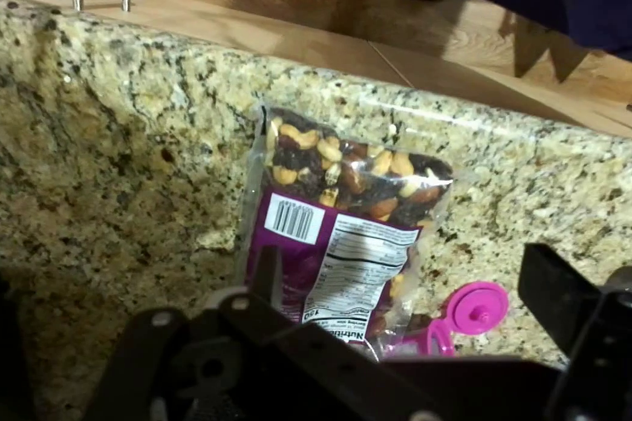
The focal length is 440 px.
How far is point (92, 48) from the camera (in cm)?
27.8
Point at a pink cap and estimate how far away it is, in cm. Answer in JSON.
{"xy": [477, 308], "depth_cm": 37.0}
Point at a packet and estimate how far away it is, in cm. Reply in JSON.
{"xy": [354, 242], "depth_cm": 28.8}
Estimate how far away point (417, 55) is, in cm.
105.4
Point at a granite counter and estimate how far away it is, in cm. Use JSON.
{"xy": [112, 181], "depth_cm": 31.9}
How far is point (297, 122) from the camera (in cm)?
27.6
